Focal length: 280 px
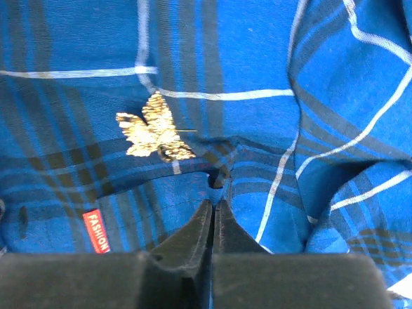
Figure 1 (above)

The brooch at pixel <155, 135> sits 4.9 cm from the gripper's fingertips.
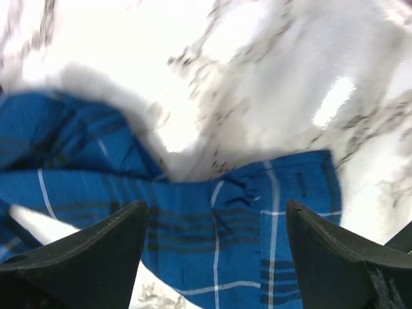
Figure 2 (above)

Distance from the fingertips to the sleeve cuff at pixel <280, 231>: 7.3 cm.
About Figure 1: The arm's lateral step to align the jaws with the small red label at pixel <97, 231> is 6.2 cm left.
